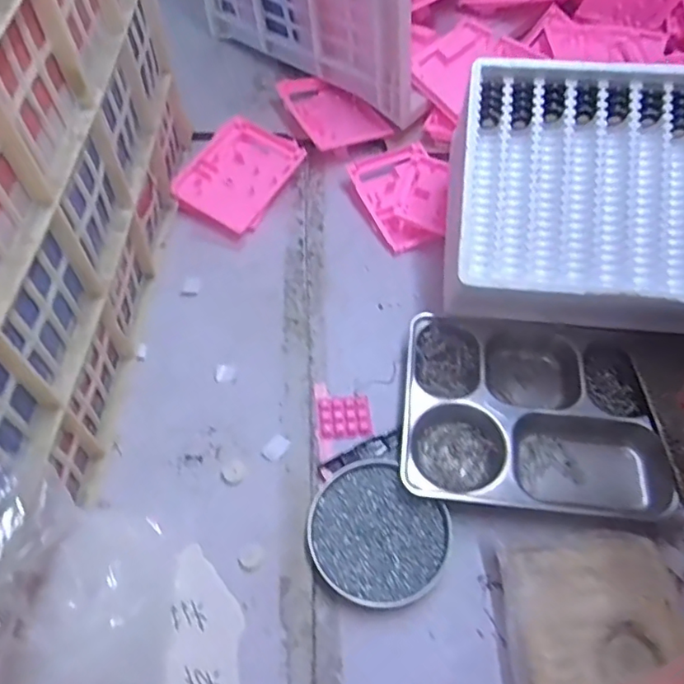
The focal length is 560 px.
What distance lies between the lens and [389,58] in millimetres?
787

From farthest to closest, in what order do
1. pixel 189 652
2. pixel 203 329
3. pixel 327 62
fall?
pixel 327 62 → pixel 203 329 → pixel 189 652

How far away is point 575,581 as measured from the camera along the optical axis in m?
0.522

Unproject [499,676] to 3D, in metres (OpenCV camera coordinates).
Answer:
(0.141, 0.300, 0.504)

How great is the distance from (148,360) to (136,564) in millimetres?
250

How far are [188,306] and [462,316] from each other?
0.342 meters

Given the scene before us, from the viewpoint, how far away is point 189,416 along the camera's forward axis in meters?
0.633

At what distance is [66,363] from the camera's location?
51.0cm

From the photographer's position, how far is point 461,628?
0.529 m

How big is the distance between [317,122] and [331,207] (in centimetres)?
14.0

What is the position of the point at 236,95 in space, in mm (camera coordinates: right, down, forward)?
(-182, -427, 975)

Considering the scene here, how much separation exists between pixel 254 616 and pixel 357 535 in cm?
12.1

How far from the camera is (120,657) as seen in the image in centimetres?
44.5

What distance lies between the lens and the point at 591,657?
1.605 ft

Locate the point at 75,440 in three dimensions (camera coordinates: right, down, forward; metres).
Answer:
(-0.255, 0.094, 0.538)

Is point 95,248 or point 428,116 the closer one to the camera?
point 95,248

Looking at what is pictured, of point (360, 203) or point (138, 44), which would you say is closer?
point (138, 44)

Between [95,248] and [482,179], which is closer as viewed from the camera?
[95,248]

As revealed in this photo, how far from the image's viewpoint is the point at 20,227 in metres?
0.419

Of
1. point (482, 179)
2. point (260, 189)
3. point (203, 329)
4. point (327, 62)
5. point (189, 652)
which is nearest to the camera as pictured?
point (189, 652)

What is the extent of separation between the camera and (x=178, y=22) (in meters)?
1.023

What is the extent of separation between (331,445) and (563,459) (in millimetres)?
254

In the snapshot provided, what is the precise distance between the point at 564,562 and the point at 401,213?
0.475 meters
